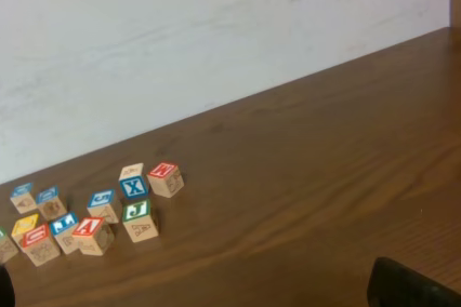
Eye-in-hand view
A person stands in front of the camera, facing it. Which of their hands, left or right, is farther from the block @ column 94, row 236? left
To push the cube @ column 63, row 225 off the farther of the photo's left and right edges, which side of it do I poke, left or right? left
